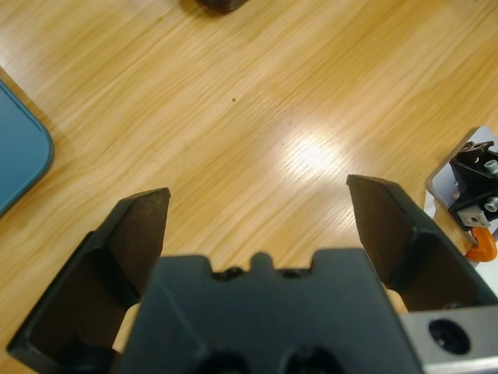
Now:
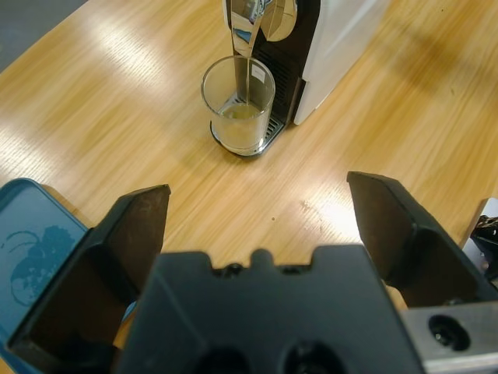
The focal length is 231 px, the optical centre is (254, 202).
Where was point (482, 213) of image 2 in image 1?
[470, 139]
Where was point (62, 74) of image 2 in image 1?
out of view
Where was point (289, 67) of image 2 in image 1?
out of view
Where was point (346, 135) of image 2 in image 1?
[345, 14]
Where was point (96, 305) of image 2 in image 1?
on the gripper
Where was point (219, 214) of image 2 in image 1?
[167, 82]
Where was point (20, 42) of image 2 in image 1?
out of view
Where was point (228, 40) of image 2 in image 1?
out of view
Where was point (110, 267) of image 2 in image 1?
on the gripper
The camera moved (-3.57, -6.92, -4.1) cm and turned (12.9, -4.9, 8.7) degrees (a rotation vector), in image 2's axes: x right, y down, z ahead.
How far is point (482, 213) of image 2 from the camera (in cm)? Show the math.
Same point in image 1: (470, 139)
Lens distortion: small
With the camera's turn undone = (470, 139) rotated by (-12.9, 4.9, -8.7) degrees = (488, 155)
Disparity in y = 155 - 213 = -58 px
Pixels from centre = 155 - 202 = -47 px
Depth = (focal length · move down - pixels from centre · move ahead) / disparity = (231 · (-6.92) - (-47) · (-4.1)) / (-58) = (-1598.52 - 192.7) / (-58) = -1791.22 / (-58) = 30.9 cm
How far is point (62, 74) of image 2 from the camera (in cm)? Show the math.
Same point in image 1: out of view, so can't triangulate
Depth ≈ 34.0 cm
